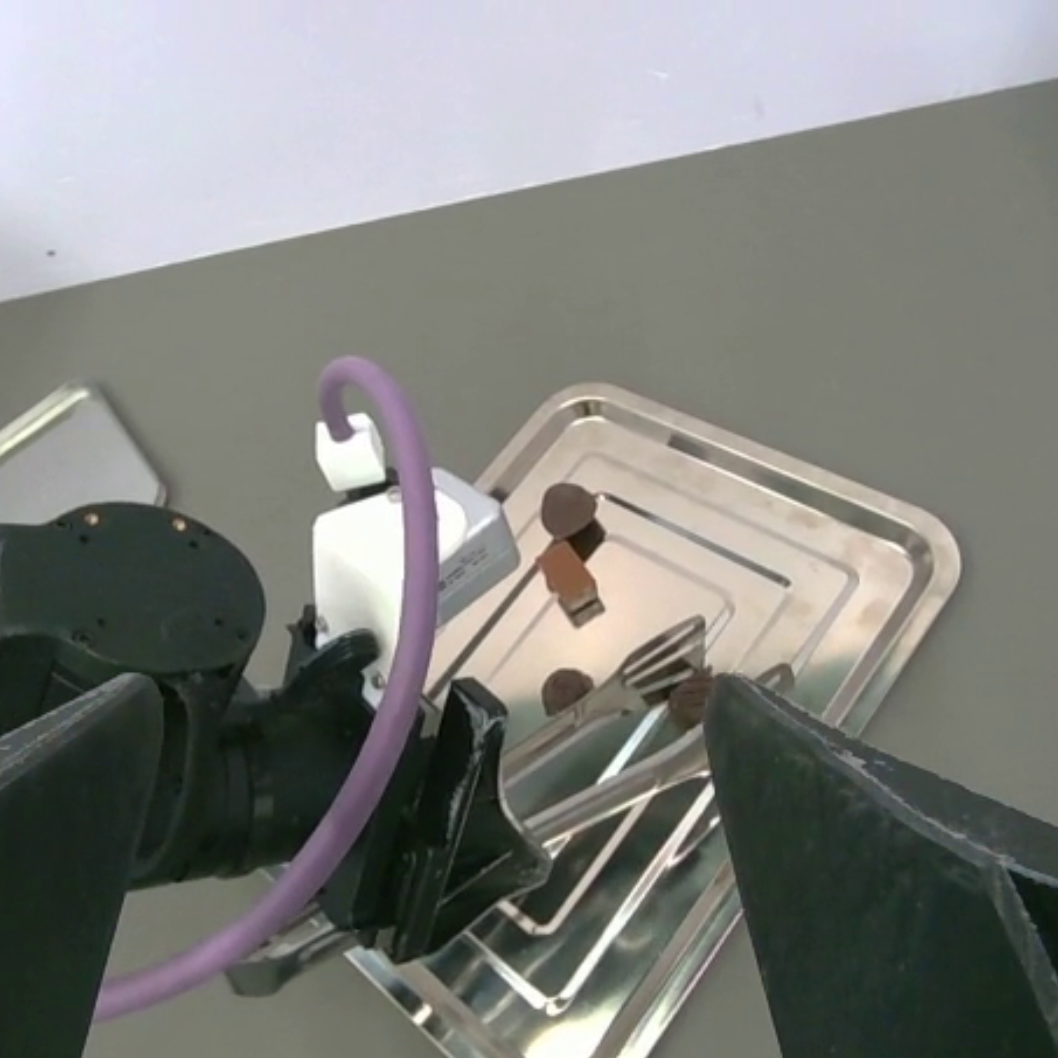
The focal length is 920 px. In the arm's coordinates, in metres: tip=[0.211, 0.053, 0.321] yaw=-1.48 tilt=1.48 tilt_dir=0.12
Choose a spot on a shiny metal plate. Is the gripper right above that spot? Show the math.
Shiny metal plate: at (809, 571)
Going straight down, the gripper lands at: (649, 1004)
Error right in the picture ≈ 0.108 m
Error up in the picture ≈ 0.202 m
Picture right, in the arm's axes = (cos(yaw), sin(yaw)) = (cos(-1.48), sin(-1.48)) = (0.091, -0.996)
Picture up, in the arm's axes = (-sin(yaw), cos(yaw)) = (0.996, 0.091)
Move = error right * picture right + error up * picture up = 0.108 * (0.091, -0.996) + 0.202 * (0.996, 0.091) = (0.211, -0.089) m
New position = tip + move = (0.211, 0.053) + (0.211, -0.089) = (0.422, -0.036) m
Length of the move = sqrt(0.211^2 + (-0.089)^2) = 0.229 m
Lined up (within 0.02 m)? 0.229 >= 0.02, so no
